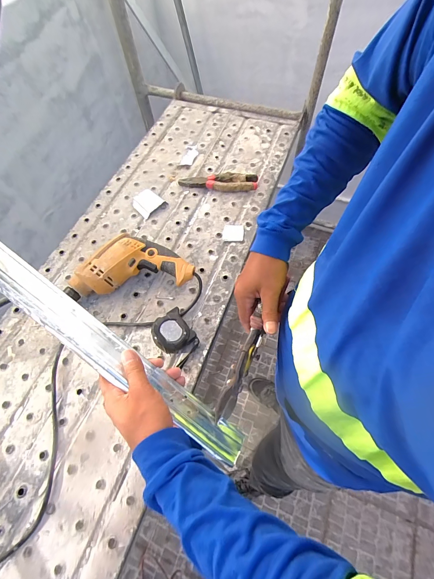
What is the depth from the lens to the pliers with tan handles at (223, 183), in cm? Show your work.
Edges: (177, 182), (257, 182)
True size across the line of sight ≈ 19.8 cm
Size in the image = 257 - 177 = 80 px
Focal length ≈ 270 px
Depth = focal length * true size / size in the image = 270 * 19.8 / 80 = 66.8 cm
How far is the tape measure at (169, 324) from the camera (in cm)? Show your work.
Edges: (159, 317), (181, 350)
True size across the line of sight ≈ 7.1 cm
Size in the image = sqrt((181 - 159)^2 + (350 - 317)^2) = 40 px
Depth = focal length * true size / size in the image = 270 * 7.1 / 40 = 47.9 cm
